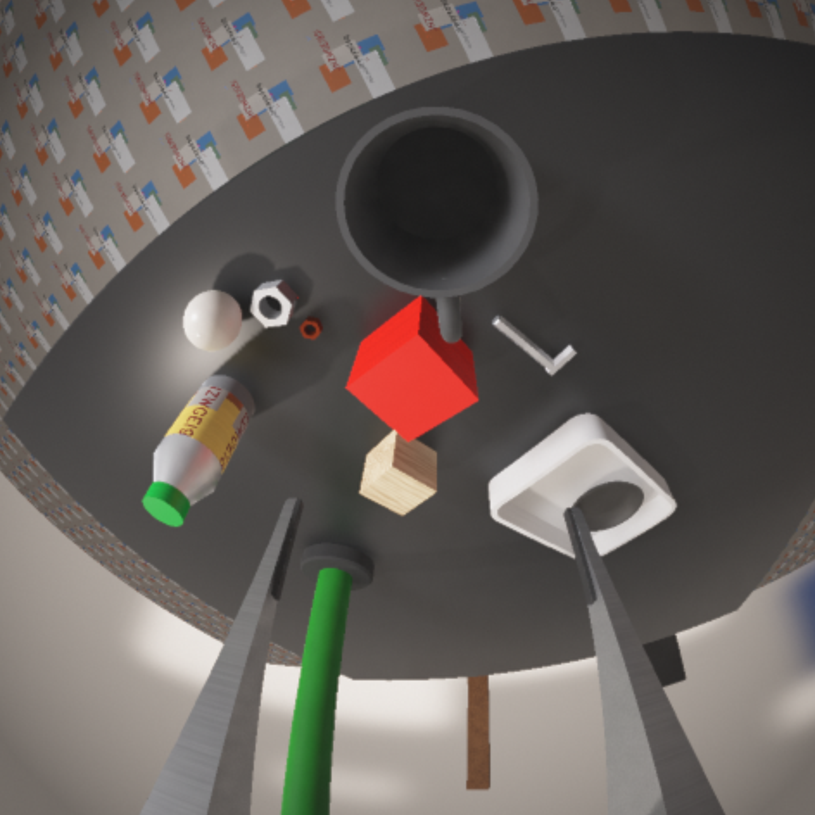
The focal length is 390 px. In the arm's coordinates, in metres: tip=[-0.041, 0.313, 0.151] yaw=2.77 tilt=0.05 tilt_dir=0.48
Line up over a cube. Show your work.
Cube: pixel (413, 372)
Where the gripper would land: (438, 360)
Error right in the picture: about -0.012 m
Error up in the picture: about -0.008 m
Picture right, in the arm's axes = (cos(yaw), sin(yaw)) = (cos(2.77), sin(2.77)) = (-0.932, 0.363)
Picture up, in the arm's axes = (-sin(yaw), cos(yaw)) = (-0.363, -0.932)
Move = error right * picture right + error up * picture up = -0.012 * (-0.932, 0.363) + (-0.008) * (-0.363, -0.932) = (0.014, 0.003) m
New position = tip + move = (-0.041, 0.313) + (0.014, 0.003) = (-0.027, 0.316) m
Length of the move = sqrt(0.014^2 + 0.003^2) = 0.014 m
Lined up before the move (within 0.02 m)? 0.014 < 0.02, so yes
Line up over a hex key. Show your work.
Hex key: pixel (532, 346)
Where the gripper would land: (438, 360)
Error right in the picture: about 0.063 m
Error up in the picture: about -0.012 m, after correcting for the viewing angle (in raw pixels, the point is above the landing spot)
Picture right, in the arm's axes = (cos(yaw), sin(yaw)) = (cos(2.77), sin(2.77)) = (-0.932, 0.363)
Picture up, in the arm's axes = (-sin(yaw), cos(yaw)) = (-0.363, -0.932)
Move = error right * picture right + error up * picture up = 0.063 * (-0.932, 0.363) + (-0.012) * (-0.363, -0.932) = (-0.054, 0.034) m
New position = tip + move = (-0.041, 0.313) + (-0.054, 0.034) = (-0.095, 0.347) m
Length of the move = sqrt((-0.054)^2 + 0.034^2) = 0.064 m
Lined up before the move (within 0.02 m)? 0.064 >= 0.02, so no
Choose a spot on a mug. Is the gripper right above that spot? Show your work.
Mug: pixel (437, 206)
Where the gripper would land: (438, 360)
Error right in the picture: about -0.005 m
Error up in the picture: about 0.071 m
Picture right, in the arm's axes = (cos(yaw), sin(yaw)) = (cos(2.77), sin(2.77)) = (-0.932, 0.363)
Picture up, in the arm's axes = (-sin(yaw), cos(yaw)) = (-0.363, -0.932)
Move = error right * picture right + error up * picture up = -0.005 * (-0.932, 0.363) + 0.071 * (-0.363, -0.932) = (-0.021, -0.068) m
New position = tip + move = (-0.041, 0.313) + (-0.021, -0.068) = (-0.062, 0.245) m
Length of the move = sqrt((-0.021)^2 + (-0.068)^2) = 0.071 m
Lined up (within 0.02 m)? 0.071 >= 0.02, so no
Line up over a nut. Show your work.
Nut: pixel (315, 323)
Where the gripper would land: (438, 360)
Error right in the picture: about -0.079 m
Error up in the picture: about -0.005 m, after correcting for the viewing angle (in raw pixels, the point is above the landing spot)
Picture right, in the arm's axes = (cos(yaw), sin(yaw)) = (cos(2.77), sin(2.77)) = (-0.932, 0.363)
Picture up, in the arm's axes = (-sin(yaw), cos(yaw)) = (-0.363, -0.932)
Move = error right * picture right + error up * picture up = -0.079 * (-0.932, 0.363) + (-0.005) * (-0.363, -0.932) = (0.075, -0.024) m
New position = tip + move = (-0.041, 0.313) + (0.075, -0.024) = (0.034, 0.289) m
Length of the move = sqrt(0.075^2 + (-0.024)^2) = 0.079 m
Lined up before the move (within 0.02 m)? 0.079 >= 0.02, so no
